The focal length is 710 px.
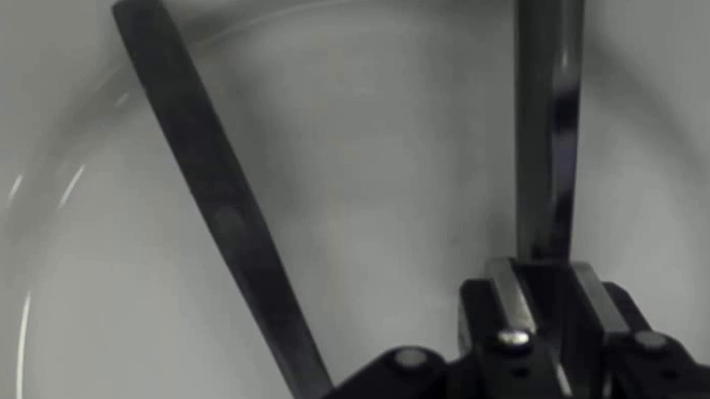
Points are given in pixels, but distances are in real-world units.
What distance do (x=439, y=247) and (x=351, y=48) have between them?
5.1 cm

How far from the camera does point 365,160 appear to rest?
165 millimetres

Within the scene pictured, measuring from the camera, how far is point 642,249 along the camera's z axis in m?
0.173

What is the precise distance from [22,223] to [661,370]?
0.446ft

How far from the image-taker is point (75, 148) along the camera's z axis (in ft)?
0.531

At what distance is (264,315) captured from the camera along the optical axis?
0.156m

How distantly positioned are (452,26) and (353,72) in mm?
25

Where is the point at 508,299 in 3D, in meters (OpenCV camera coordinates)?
(0.032, 0.020, 0.143)

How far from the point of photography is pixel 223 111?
162 mm

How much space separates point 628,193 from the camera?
17.1 cm

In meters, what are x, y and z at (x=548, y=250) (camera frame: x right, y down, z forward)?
(0.045, 0.012, 0.160)

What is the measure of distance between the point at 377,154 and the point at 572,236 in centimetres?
4.9

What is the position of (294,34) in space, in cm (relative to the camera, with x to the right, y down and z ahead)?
(-1.3, -3.7, 16.1)

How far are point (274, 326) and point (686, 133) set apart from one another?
4.21 inches

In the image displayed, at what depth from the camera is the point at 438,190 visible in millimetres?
167

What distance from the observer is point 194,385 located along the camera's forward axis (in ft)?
0.559

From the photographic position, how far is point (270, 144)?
0.163 m
